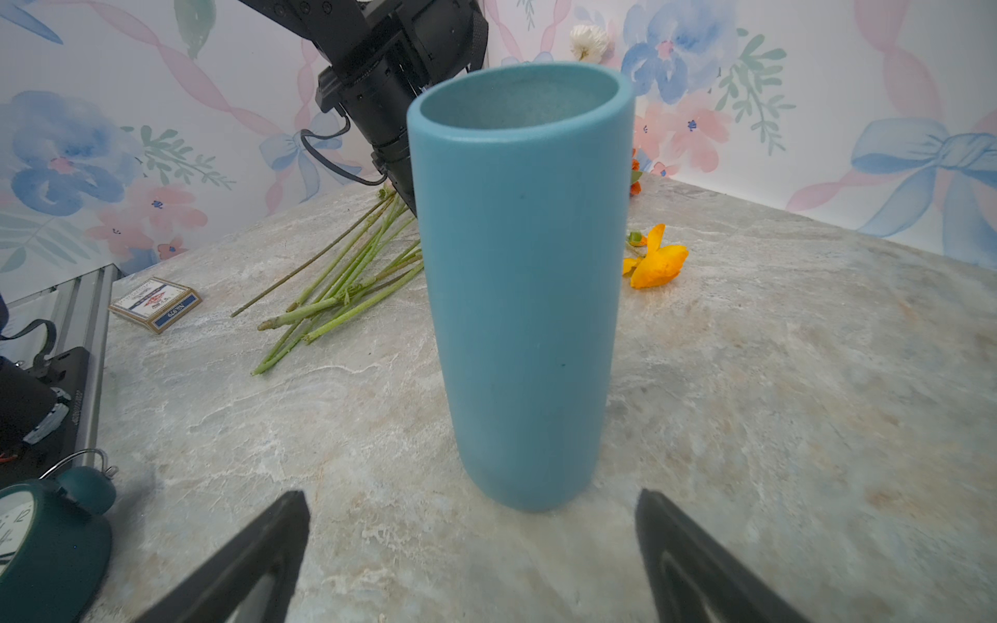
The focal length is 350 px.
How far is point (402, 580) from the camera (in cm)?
20.9
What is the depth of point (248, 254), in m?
0.51
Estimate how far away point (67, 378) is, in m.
0.36
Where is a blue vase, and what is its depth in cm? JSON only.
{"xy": [521, 135], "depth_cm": 8.7}
